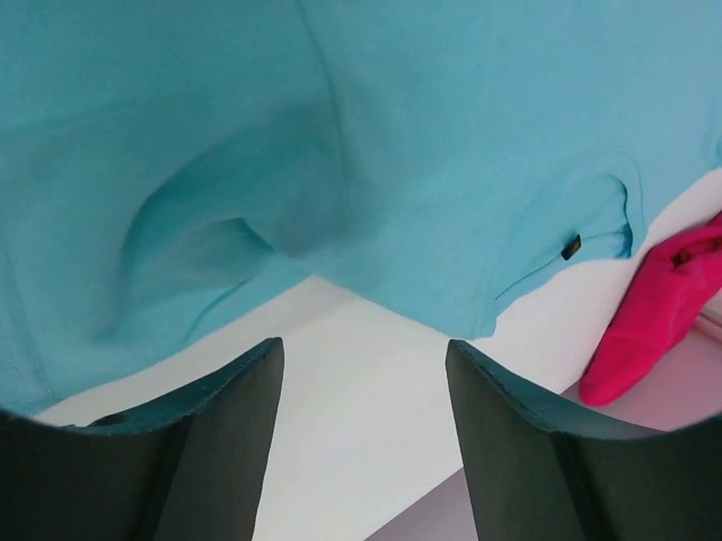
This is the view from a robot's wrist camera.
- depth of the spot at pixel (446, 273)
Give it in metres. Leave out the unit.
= 0.249
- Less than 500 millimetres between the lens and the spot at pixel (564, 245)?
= yep
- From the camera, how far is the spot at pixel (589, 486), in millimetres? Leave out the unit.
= 63
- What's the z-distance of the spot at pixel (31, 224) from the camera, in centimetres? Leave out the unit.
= 12.9
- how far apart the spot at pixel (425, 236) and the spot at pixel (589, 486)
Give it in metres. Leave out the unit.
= 0.167
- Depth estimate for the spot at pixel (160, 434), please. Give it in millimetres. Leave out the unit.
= 69
